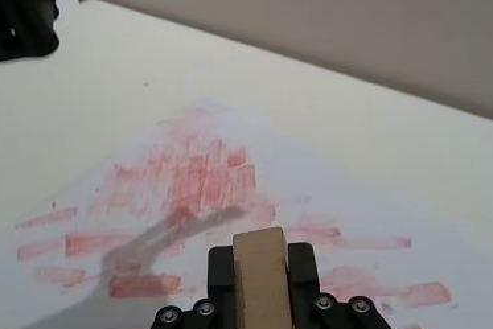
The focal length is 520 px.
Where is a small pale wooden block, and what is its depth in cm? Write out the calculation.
Location: (265, 296)
Endpoints: (236, 301), (288, 295)
Apparent size = √((288 - 236)² + (301 - 295)²) = 52 px
Physical size ≈ 1.6 cm
Distance = focal length × physical size / apparent size = 520 × 1.6 / 52 = 16.0 cm
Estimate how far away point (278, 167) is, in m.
0.343
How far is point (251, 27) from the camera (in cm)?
48.5
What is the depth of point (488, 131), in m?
0.341
